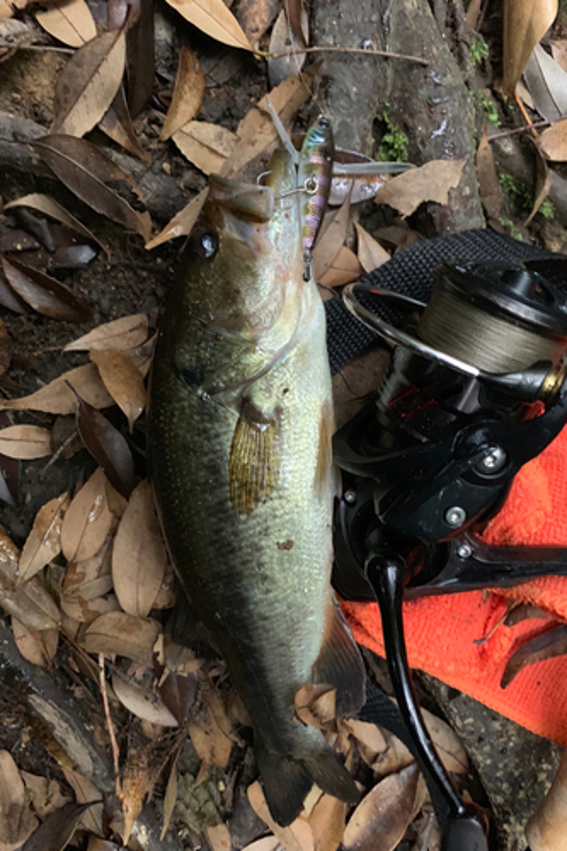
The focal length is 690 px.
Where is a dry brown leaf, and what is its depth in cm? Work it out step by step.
Position in the image: (138, 554)
Opposite edges: (137, 615), (142, 482)
Size in the image = √((142 − 137)² + (615 − 482)²) = 133 px
Actual size ≈ 6.1 cm
Depth = focal length × actual size ÷ size in the image = 690 × 6.1 ÷ 133 = 31.6 cm
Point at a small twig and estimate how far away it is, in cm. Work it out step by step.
Position in the image: (341, 50)
Opposite edges: (254, 51), (428, 60)
Size in the image = √((428 − 254)² + (60 − 51)²) = 174 px
Actual size ≈ 8.0 cm
Depth = focal length × actual size ÷ size in the image = 690 × 8.0 ÷ 174 = 31.7 cm
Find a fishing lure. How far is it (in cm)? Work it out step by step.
Position in the image: (320, 176)
Opposite edges: (307, 279), (322, 116)
Size in the image = √((322 − 307)² + (279 − 116)²) = 164 px
Actual size ≈ 6.0 cm
Depth = focal length × actual size ÷ size in the image = 690 × 6.0 ÷ 164 = 25.2 cm
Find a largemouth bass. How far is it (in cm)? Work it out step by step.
Position in the image: (257, 474)
Opposite edges: (227, 182), (288, 821)
Size in the image = √((288 − 227)² + (821 − 182)²) = 642 px
Actual size ≈ 25.0 cm
Depth = focal length × actual size ÷ size in the image = 690 × 25.0 ÷ 642 = 26.9 cm
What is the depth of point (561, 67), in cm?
36.3
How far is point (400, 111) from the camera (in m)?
0.331
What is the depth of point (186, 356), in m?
0.266
